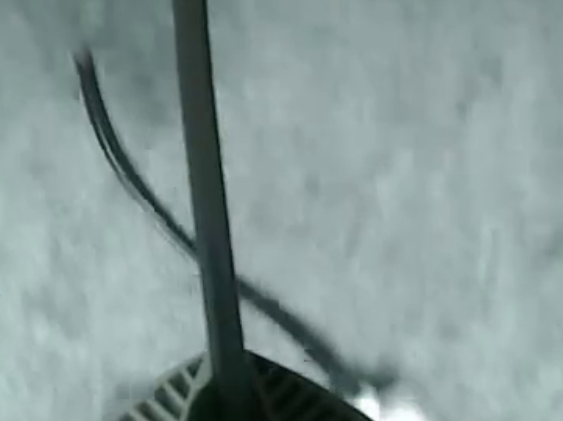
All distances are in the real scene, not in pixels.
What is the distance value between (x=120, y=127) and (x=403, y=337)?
99 millimetres

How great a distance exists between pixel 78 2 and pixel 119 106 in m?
0.027

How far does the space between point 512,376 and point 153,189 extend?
4.67 inches

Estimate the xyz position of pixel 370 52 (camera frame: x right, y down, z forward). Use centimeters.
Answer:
(2.2, -4.0, 17.8)

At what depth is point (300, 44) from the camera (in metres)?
0.180

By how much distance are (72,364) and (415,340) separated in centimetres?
10.4

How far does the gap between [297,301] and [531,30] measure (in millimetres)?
94

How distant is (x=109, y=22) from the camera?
0.600 feet

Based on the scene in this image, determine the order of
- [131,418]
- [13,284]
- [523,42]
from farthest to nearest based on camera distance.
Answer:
[13,284]
[523,42]
[131,418]

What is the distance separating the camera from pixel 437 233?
7.56 inches

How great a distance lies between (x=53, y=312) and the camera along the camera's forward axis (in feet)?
0.691

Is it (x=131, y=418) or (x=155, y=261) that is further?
(x=155, y=261)

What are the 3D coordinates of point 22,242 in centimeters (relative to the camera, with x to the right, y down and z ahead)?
(-7.5, 0.9, 20.6)

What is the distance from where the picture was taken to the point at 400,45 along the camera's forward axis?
6.98 inches

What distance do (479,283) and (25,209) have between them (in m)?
0.130

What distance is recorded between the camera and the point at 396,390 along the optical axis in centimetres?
20.8

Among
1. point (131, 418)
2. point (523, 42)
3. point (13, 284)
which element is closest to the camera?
point (131, 418)

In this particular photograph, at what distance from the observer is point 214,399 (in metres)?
0.117

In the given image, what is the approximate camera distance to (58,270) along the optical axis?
207 millimetres

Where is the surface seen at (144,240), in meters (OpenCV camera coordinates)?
(-0.039, 0.009, 0.201)

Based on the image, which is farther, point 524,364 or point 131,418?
point 524,364

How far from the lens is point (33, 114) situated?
0.633 ft

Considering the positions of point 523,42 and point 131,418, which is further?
point 523,42
